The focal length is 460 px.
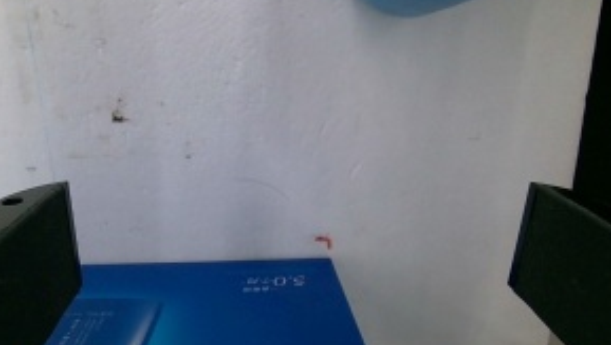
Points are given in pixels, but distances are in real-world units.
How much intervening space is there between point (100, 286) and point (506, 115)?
23.9 centimetres

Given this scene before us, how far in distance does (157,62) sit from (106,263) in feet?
0.392

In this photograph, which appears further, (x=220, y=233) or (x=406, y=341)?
(x=406, y=341)

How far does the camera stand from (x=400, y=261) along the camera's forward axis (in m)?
0.279

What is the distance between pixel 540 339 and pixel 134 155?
0.276m

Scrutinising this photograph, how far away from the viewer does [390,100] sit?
25.6 cm

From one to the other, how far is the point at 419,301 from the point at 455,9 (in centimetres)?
16.8

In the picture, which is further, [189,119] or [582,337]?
[189,119]

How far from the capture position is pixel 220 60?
9.38 inches

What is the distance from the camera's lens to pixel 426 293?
0.940 feet

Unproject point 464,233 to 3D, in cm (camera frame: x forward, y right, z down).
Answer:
(28.1, 9.2, 3.6)

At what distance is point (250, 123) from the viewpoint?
0.248 m

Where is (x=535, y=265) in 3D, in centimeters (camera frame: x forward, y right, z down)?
(9.8, 4.6, 1.9)

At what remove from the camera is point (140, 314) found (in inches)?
8.04

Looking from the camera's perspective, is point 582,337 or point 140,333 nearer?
point 582,337

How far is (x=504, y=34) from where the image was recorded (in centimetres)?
25.7

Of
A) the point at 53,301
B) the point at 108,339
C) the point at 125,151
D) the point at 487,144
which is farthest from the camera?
the point at 487,144

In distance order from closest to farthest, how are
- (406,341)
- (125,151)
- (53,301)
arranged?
1. (53,301)
2. (125,151)
3. (406,341)

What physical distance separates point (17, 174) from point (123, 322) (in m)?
0.110

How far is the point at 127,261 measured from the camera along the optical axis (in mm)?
256

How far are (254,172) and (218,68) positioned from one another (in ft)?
0.194

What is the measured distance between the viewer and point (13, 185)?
23.7cm

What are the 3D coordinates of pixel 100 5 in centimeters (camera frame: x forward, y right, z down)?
(22.3, -10.4, -8.5)
